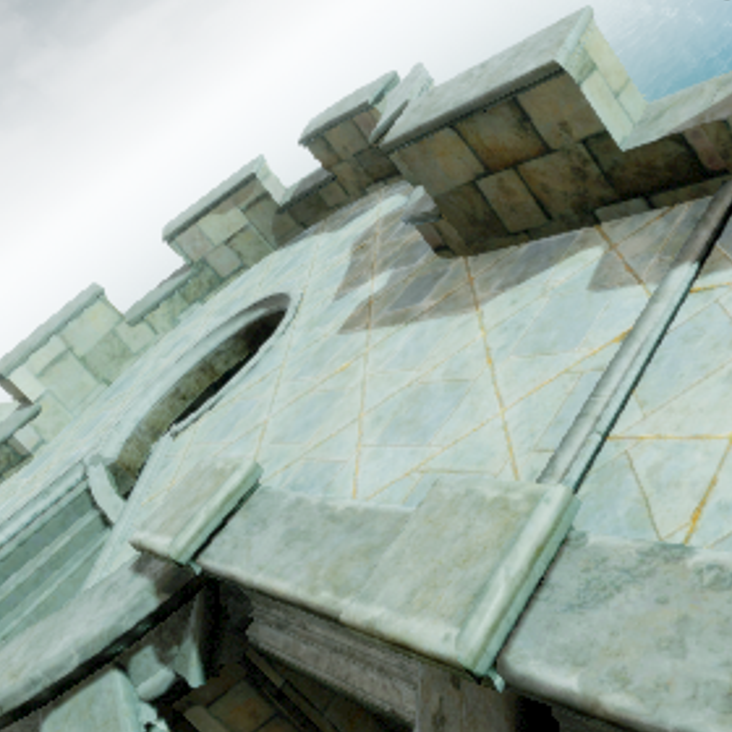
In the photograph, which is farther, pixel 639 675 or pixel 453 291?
pixel 453 291

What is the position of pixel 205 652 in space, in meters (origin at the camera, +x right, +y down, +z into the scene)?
(-1.22, 2.13, 7.06)

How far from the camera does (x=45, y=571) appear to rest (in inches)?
460

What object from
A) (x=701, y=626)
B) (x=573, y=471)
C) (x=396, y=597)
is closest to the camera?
(x=701, y=626)

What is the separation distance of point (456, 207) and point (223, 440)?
3390 millimetres

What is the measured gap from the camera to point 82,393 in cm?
1525

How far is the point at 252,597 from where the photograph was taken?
7.13 meters

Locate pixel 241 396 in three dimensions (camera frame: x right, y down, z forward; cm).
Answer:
(-137, 26, 974)

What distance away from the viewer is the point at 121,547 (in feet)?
27.8

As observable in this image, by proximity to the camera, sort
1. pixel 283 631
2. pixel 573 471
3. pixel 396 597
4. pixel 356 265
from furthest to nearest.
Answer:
pixel 356 265, pixel 283 631, pixel 573 471, pixel 396 597

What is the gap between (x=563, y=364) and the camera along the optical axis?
218 inches

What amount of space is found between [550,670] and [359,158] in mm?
11050

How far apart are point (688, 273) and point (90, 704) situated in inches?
222

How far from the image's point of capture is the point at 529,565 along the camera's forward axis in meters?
3.82

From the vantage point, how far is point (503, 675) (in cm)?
374

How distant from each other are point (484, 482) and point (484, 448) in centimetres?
106

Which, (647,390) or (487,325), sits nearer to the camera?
(647,390)

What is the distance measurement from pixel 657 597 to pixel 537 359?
2591mm

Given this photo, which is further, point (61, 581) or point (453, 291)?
point (61, 581)

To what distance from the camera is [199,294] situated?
15.9 metres

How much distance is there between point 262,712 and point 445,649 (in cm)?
471

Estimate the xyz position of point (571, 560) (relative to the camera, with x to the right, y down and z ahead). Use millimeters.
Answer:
(930, 838, 3901)

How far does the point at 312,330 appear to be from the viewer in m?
9.92
